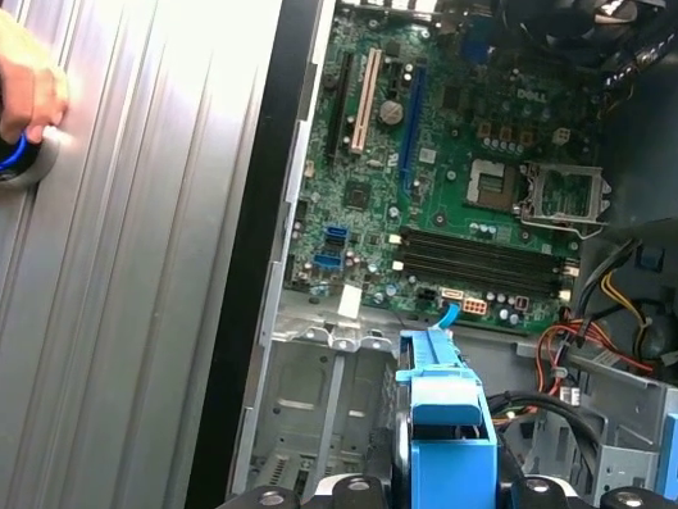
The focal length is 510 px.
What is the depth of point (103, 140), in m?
0.42
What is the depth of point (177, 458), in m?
0.41
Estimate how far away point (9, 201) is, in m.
0.41
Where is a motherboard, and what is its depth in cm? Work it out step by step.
Location: (453, 187)
Opposite edges: (431, 315), (485, 19)
Size in the image = sqrt((485 - 431)^2 + (315 - 19)^2) = 301 px
Physical size ≈ 24.4 cm
Distance from the camera = focal length * physical size / size in the image = 510 * 24.4 / 301 = 41.3 cm
